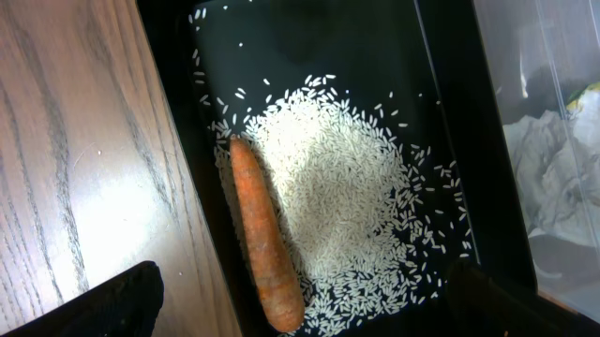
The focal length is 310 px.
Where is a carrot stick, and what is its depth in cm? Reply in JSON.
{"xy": [279, 293], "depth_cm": 18.7}
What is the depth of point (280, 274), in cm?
18.9
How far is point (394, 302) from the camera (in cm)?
22.5
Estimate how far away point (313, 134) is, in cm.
21.0
